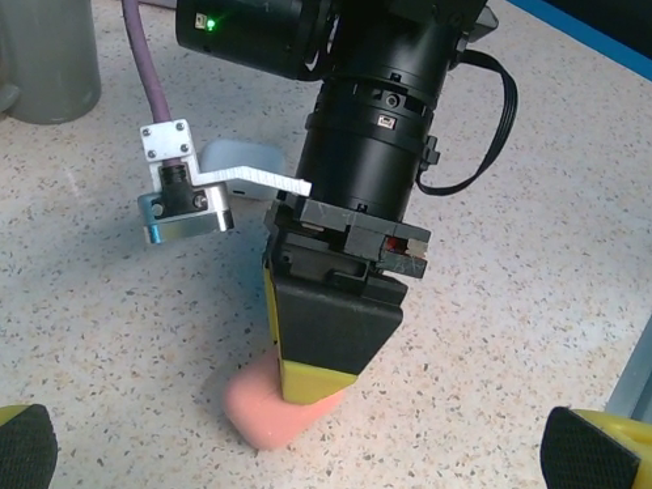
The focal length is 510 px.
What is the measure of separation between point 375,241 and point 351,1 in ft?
0.349

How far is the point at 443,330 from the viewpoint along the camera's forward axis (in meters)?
0.333

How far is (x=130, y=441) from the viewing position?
0.825ft

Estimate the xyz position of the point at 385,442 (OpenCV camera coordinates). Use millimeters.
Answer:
(32, 109, 281)

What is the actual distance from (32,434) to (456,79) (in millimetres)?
499

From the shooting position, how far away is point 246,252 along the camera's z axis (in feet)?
1.097

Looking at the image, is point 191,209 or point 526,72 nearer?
point 191,209

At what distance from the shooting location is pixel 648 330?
0.373 meters

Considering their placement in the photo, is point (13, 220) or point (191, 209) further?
point (13, 220)

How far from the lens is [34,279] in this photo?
29.0 centimetres

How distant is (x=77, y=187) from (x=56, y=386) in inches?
5.50

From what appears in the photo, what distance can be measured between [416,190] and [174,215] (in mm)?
235

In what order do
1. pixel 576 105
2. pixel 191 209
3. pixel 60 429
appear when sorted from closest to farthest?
pixel 191 209
pixel 60 429
pixel 576 105

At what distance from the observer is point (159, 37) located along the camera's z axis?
0.450 metres

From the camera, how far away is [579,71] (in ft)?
1.858

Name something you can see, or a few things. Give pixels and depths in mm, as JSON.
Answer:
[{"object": "case", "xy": [261, 412], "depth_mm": 244}]

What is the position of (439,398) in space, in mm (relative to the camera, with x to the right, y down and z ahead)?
(66, 91, 304)

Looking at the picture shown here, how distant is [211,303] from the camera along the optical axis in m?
0.307
